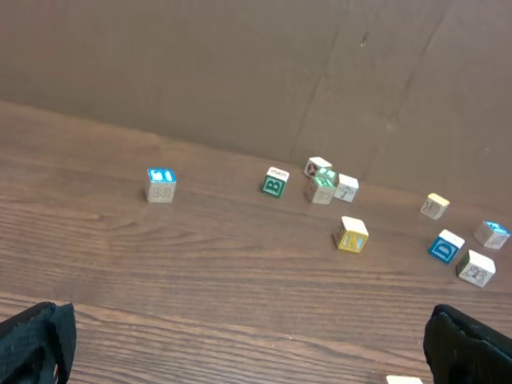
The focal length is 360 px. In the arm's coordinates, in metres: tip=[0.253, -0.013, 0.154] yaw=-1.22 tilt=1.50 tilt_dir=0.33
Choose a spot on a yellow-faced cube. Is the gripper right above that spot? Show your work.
Yellow-faced cube: at (352, 234)
Spot straight below the gripper: below the picture
Error right in the picture ≈ 0.182 m
Error up in the picture ≈ 0.290 m
Picture right, in the arm's axes = (cos(yaw), sin(yaw)) = (cos(-1.22), sin(-1.22)) = (0.344, -0.939)
Picture up, in the arm's axes = (-sin(yaw), cos(yaw)) = (0.939, 0.344)
Move = error right × picture right + error up × picture up = 0.182 × (0.344, -0.939) + 0.290 × (0.939, 0.344) = (0.335, -0.071) m
Goal = tip + move = (0.253, -0.013) + (0.335, -0.071) = (0.588, -0.084) m
Distance to move = √(0.335² + (-0.071)²) = 0.342 m
Lined up (within 0.02 m)? 0.342 ≥ 0.02, so no
